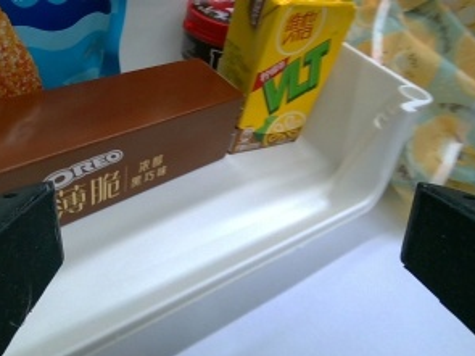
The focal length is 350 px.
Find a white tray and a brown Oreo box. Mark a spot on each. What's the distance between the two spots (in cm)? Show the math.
White tray: at (165, 250), depth ≈ 19.0 cm
Brown Oreo box: at (105, 136), depth ≈ 16.9 cm
Offset across the image ≈ 6.4 cm
Depth offset = 19.0 − 16.9 = 2.1 cm
Total distance = √(offset across the image² + depth offset²) = √(6.4² + 2.1²) = 6.7 cm
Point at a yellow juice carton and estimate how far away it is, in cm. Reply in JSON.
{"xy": [285, 33], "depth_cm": 20.1}
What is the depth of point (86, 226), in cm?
19.1
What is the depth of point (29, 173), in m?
0.153
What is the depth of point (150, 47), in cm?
28.6
